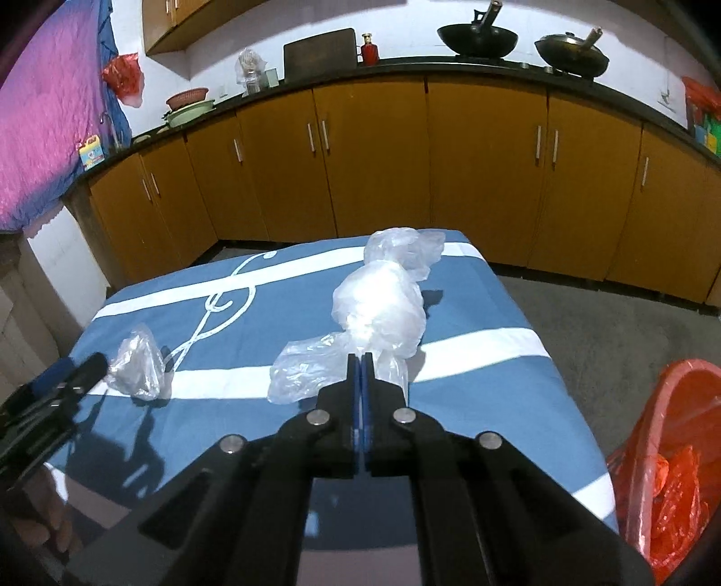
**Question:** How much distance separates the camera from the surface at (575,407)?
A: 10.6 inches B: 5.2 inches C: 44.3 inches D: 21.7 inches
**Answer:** B

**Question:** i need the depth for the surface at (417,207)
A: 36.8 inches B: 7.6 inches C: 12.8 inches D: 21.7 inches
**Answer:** A

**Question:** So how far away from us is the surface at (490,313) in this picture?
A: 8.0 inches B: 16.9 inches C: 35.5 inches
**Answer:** A

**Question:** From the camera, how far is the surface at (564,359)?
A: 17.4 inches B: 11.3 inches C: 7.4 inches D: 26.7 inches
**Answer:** D

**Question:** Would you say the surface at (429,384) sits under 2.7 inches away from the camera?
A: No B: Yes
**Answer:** A

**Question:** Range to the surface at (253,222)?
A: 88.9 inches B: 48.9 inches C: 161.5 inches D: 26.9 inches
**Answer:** B

